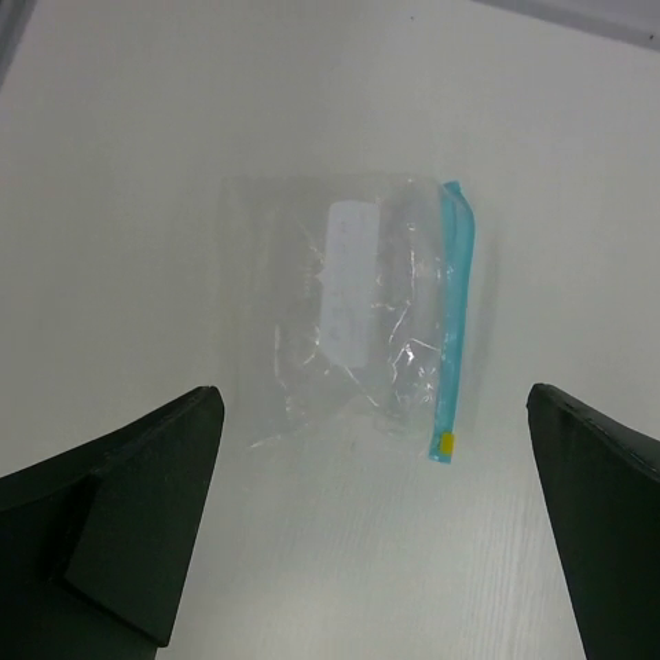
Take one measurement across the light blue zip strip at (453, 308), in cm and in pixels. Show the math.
Physical size ≈ 23.1 cm
Edge pixels: (446, 462), (459, 186)
Size in pixels = √((459 − 446)² + (462 − 186)²) = 276 px
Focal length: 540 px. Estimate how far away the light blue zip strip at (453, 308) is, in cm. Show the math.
Depth = focal length × physical size / size in pixels = 540 × 23.1 / 276 = 45.2 cm
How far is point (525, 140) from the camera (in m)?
0.478
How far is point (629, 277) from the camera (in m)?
0.461
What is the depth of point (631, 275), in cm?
46.2
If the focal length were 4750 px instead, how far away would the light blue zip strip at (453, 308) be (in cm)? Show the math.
Depth = focal length × physical size / size in pixels = 4750 × 23.1 / 276 = 397.6 cm
